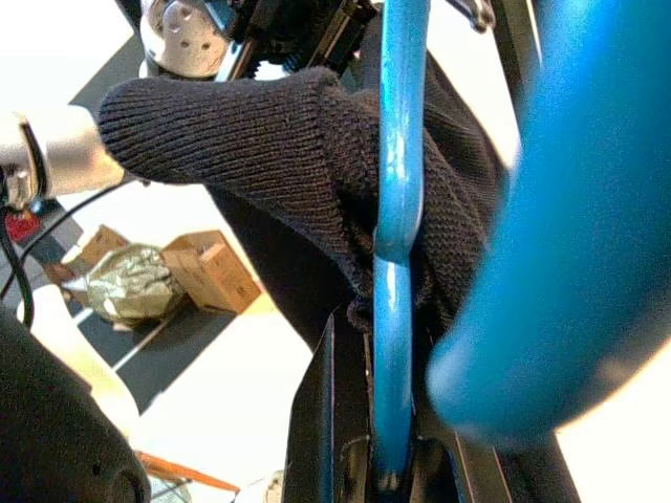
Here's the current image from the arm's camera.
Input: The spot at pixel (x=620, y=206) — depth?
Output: 2.7 in.
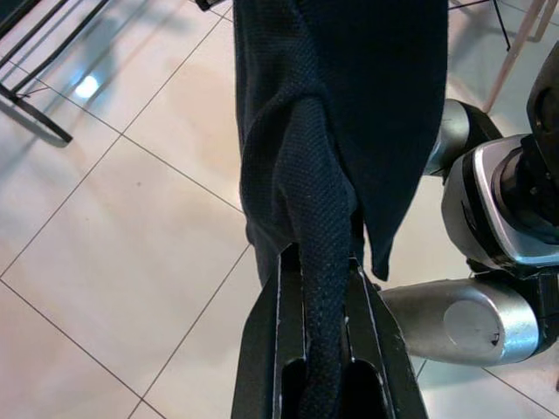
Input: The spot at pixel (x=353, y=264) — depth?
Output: 3.1 in.
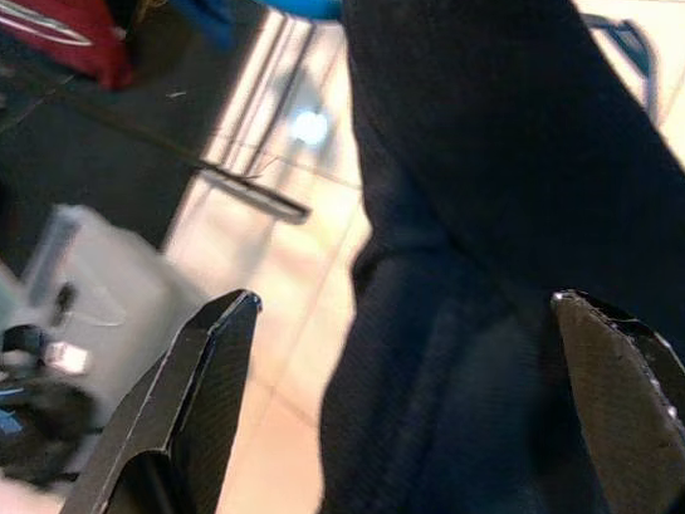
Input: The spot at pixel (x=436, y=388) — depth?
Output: 4.2 in.
